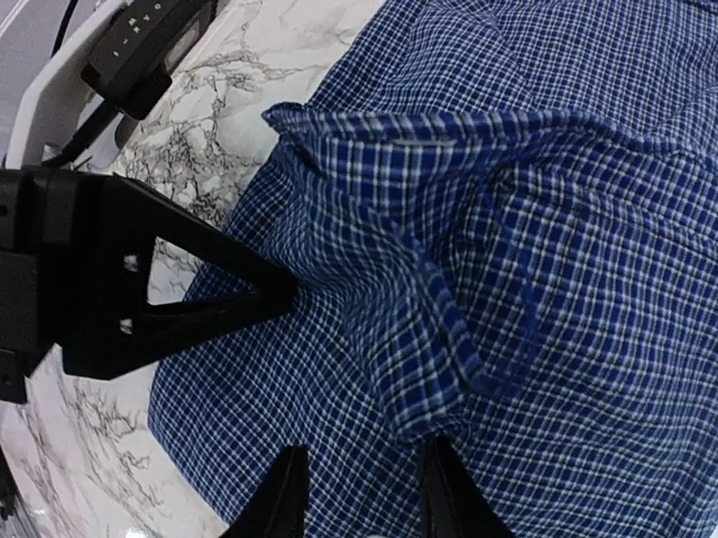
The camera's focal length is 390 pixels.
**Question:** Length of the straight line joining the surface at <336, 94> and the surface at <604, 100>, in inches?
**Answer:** 6.1 inches

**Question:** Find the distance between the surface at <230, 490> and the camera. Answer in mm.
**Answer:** 169 millimetres

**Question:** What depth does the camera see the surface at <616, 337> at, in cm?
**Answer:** 12.6 centimetres

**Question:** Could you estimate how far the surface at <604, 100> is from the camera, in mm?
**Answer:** 164 millimetres

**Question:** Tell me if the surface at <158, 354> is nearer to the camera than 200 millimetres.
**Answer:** yes

